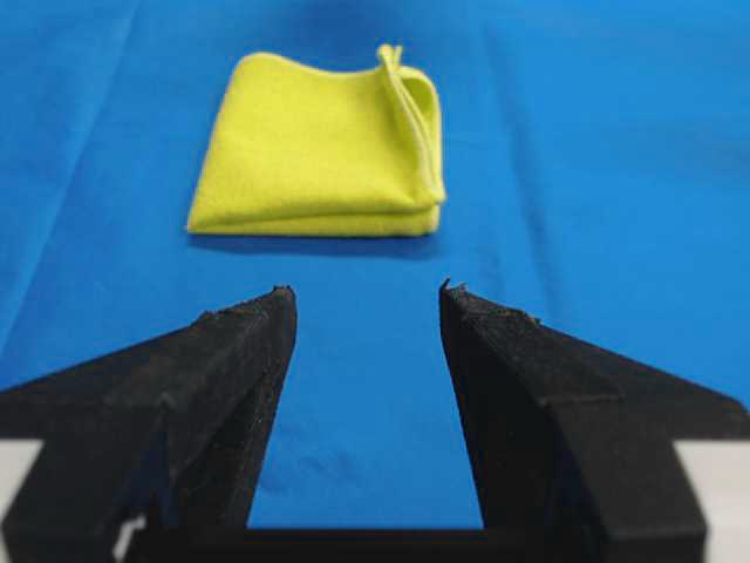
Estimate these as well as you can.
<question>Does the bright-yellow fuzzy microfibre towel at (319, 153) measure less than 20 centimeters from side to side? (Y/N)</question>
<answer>Y</answer>
